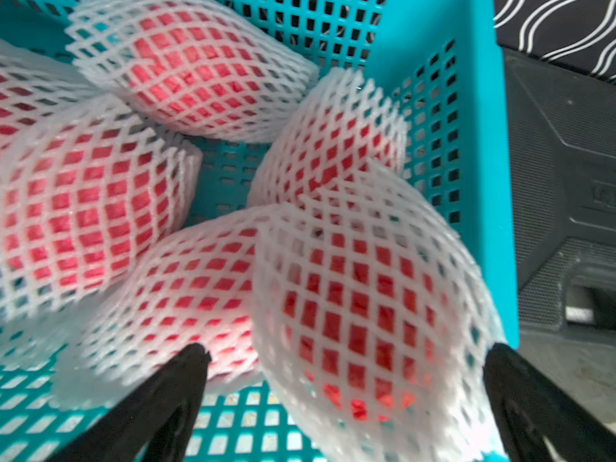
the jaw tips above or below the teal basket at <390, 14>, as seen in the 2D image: below
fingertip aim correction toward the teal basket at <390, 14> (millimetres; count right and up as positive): (26, 103)
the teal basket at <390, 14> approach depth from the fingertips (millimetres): 147
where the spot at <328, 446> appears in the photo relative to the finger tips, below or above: below
